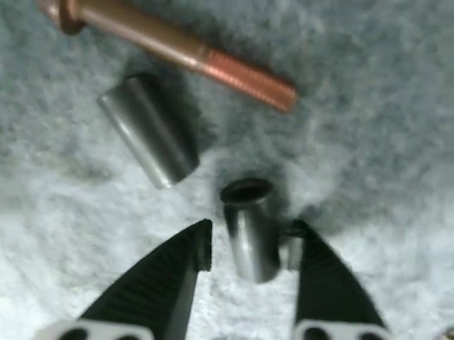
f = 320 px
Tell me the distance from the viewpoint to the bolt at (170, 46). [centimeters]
7.6 centimeters.
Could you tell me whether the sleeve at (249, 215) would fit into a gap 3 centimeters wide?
Yes.
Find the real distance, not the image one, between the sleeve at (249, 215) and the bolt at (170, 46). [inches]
1.9 inches.
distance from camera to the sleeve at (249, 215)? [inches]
3.6 inches.
